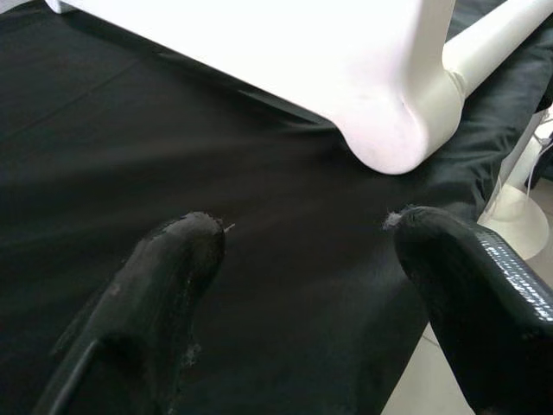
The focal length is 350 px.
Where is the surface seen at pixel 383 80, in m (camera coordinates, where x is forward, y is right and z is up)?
(0.205, 0.061, 0.074)

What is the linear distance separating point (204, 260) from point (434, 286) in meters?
0.054

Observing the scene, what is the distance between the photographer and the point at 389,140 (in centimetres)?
23.4

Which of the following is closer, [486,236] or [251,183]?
[486,236]

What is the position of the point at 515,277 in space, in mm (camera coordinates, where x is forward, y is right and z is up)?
(62, 42, -13)

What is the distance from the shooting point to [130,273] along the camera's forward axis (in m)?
0.066

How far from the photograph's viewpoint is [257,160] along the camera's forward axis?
0.850 ft

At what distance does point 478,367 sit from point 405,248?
3.3 centimetres

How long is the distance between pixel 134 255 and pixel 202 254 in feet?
0.048

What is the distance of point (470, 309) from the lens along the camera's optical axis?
0.069 metres

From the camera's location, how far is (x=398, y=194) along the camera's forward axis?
0.763 feet

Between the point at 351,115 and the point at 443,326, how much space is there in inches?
7.24

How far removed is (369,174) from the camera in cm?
25.1

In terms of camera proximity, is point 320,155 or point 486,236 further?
point 320,155

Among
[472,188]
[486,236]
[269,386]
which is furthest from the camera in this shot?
[472,188]

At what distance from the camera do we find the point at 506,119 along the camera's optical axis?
0.292 meters

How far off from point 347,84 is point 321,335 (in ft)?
0.497

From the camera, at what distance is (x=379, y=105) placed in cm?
22.0

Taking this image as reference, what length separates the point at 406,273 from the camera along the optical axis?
0.315 feet

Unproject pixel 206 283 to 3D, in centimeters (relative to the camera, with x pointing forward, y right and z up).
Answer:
(8.7, -1.8, -1.9)

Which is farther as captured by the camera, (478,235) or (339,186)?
(339,186)

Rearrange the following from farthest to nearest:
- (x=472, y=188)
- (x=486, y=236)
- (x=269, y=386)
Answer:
(x=472, y=188), (x=269, y=386), (x=486, y=236)
